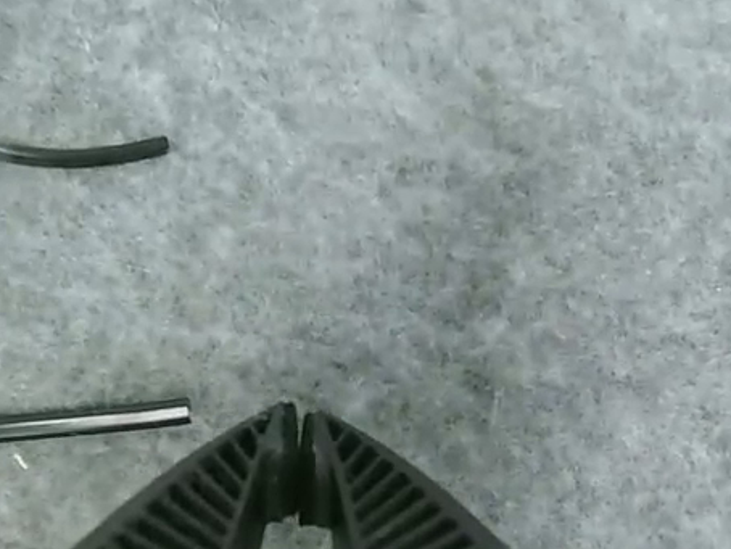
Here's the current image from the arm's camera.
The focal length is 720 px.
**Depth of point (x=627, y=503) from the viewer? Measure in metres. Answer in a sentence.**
Point (x=627, y=503) has a depth from the camera of 0.173 metres.

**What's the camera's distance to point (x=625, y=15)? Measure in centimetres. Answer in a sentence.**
Point (x=625, y=15) appears at a camera distance of 21.0 centimetres.

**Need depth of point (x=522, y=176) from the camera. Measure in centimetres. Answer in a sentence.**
The z-distance from the camera to point (x=522, y=176) is 18.8 centimetres.

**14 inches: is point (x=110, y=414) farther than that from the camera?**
no

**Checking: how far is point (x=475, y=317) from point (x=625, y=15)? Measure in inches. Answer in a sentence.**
The segment joining point (x=475, y=317) and point (x=625, y=15) has a length of 4.0 inches.

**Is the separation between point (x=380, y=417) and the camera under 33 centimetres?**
yes

